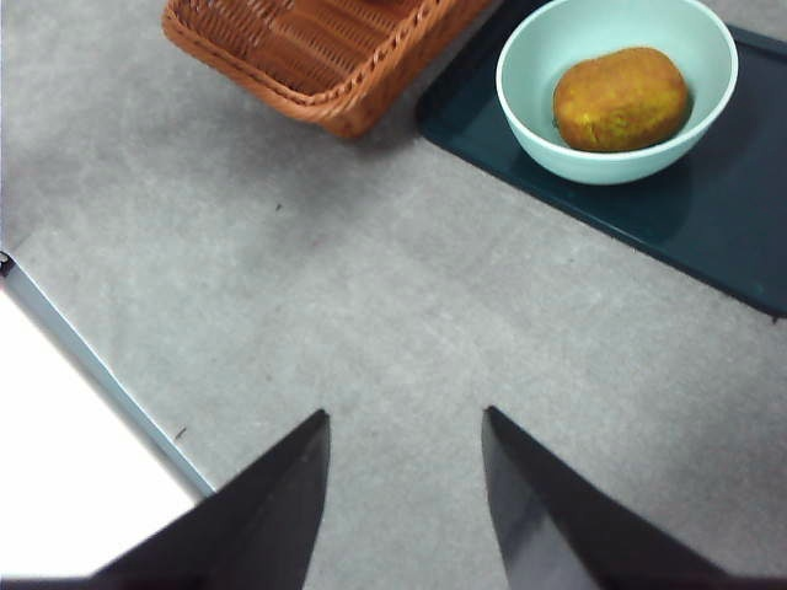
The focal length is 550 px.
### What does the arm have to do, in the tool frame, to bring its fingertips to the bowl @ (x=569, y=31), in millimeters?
100 mm to the right, 98 mm up, 266 mm forward

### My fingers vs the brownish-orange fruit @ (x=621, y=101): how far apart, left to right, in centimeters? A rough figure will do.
12 cm to the right

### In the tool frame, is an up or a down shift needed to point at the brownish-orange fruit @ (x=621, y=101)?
up

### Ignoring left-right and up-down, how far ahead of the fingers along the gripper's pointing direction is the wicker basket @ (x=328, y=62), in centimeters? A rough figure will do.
35 cm

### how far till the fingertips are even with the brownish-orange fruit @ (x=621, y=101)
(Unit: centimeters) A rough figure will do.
21 cm

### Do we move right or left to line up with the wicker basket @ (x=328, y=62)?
left

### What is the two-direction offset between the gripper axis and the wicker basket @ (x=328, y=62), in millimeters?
56 mm to the left, 83 mm up

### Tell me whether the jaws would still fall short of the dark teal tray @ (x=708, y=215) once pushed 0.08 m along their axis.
yep

